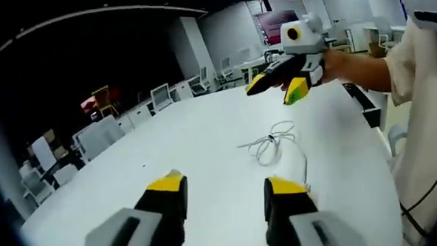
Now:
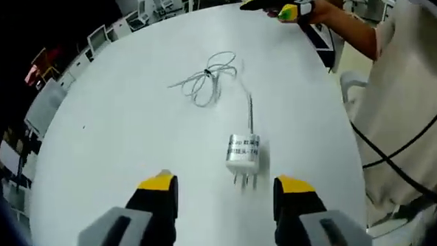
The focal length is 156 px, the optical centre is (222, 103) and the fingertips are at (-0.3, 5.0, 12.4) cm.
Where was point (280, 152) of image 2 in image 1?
[329, 203]
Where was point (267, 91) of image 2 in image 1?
[320, 154]
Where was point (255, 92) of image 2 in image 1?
[311, 155]
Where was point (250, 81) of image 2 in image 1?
[307, 146]
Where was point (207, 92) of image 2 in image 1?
[270, 154]
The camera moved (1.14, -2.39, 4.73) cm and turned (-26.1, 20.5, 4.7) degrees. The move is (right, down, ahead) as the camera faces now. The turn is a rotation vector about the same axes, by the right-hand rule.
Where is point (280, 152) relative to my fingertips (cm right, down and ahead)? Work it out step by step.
Same point in image 1: (329, 203)
Lens distortion: too large to triangulate
Depth ≈ 17.9 cm
Right of the camera ≈ 7.2 cm
Down from the camera ≈ 6.1 cm
From the fingertips = (right, down, depth) - fingertips = (7.2, 6.1, 17.9) - (-0.3, 5.0, 12.4) = (7.5, 1.1, 5.5) cm
Between the fingers? no
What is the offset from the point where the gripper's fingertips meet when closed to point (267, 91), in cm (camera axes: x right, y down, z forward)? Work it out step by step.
Same point in image 1: (320, 154)
Lens distortion: too large to triangulate
Depth ≈ 24.6 cm
Right of the camera ≈ 7.3 cm
Down from the camera ≈ -1.9 cm
From the fingertips = (right, down, depth) - fingertips = (7.3, -1.9, 24.6) - (-0.3, 5.0, 12.4) = (7.6, -6.9, 12.2) cm
Between the fingers? no
